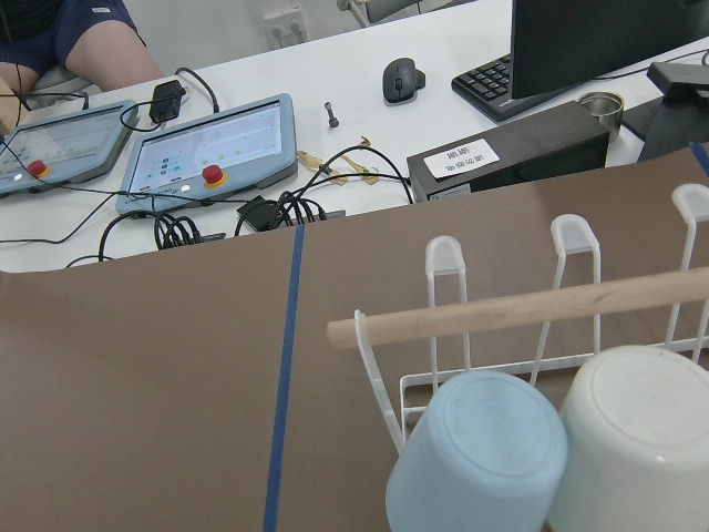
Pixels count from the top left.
I need to know which of point (187, 358) and the white cup located at (643, 444) is farther from the camera.
point (187, 358)

I need to know which of point (444, 282) and the pale blue cup located at (476, 454) is farther from the camera.
point (444, 282)

I need to know which of point (214, 120) and point (53, 508) is farther from the camera.
point (214, 120)

I need to know which of point (306, 284) and point (246, 450) is farther from the camera.
point (306, 284)

If you stretched a string from point (444, 282) straight to the pale blue cup located at (476, 454), how long would it be? (Unit: cm) Digits only.
27.4

Is point (145, 166) less than 170 centimeters out from the lens?
Yes

What distance separates the white cup located at (643, 444) from point (246, 450)? (Unit: cm) Digits only.
29.6

